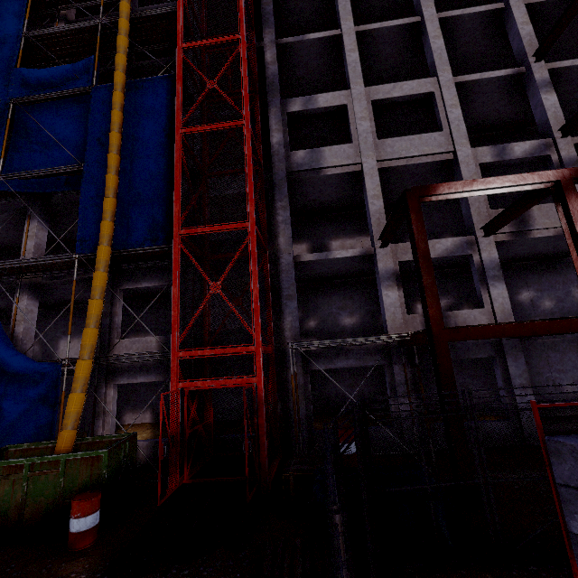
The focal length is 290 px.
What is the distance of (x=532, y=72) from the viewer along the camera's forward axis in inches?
511

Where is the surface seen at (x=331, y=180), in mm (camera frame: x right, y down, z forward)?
(2020, -5125, 13609)

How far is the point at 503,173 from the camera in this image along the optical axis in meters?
14.2

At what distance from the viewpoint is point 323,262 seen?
12.7 m

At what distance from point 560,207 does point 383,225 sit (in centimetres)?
542

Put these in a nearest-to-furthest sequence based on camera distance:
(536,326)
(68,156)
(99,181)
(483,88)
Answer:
(536,326)
(99,181)
(68,156)
(483,88)

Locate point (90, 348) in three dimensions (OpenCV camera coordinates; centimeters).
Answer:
(-632, 189, 922)

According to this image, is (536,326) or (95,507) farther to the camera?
(536,326)

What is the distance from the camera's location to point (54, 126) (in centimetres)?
1327

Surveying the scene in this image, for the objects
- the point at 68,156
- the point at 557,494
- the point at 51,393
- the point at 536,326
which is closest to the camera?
the point at 557,494

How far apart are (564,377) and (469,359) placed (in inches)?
170

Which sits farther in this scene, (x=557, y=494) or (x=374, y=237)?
(x=374, y=237)

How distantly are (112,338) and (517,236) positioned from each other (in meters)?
17.2

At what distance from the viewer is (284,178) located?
12977 mm

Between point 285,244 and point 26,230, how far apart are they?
12164mm

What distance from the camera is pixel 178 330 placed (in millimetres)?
8938

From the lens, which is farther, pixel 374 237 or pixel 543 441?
pixel 374 237

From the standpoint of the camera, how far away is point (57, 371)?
1010 centimetres

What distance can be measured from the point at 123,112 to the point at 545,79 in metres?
18.5

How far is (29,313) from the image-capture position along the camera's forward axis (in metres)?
13.0

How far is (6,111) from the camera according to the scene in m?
13.1

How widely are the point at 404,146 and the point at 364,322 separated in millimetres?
8563

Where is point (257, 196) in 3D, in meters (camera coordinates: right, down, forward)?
(-1.18, -3.50, 10.91)
